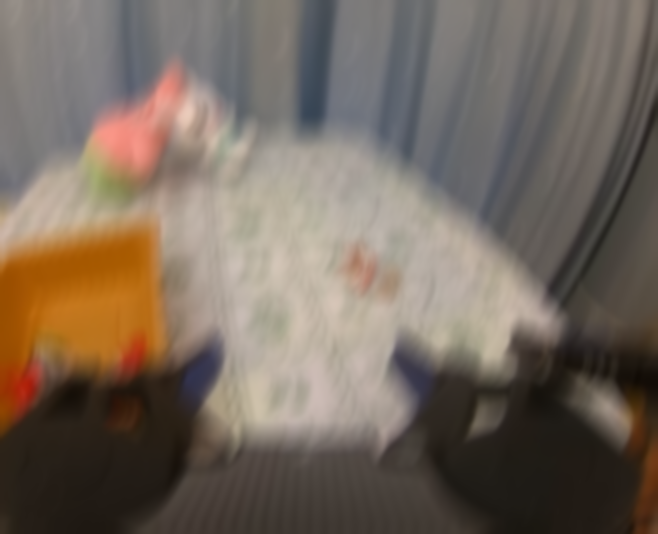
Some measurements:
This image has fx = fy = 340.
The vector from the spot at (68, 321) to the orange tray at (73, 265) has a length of 0.066 metres.
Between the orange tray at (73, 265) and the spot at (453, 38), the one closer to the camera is the orange tray at (73, 265).
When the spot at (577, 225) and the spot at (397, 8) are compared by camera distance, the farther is the spot at (577, 225).
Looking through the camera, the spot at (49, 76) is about 0.604 metres away.
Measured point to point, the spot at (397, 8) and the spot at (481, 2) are 0.236 metres apart.
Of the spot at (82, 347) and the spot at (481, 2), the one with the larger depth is the spot at (481, 2).
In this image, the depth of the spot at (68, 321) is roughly 0.305 metres.
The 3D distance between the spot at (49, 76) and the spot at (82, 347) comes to 0.866 metres.
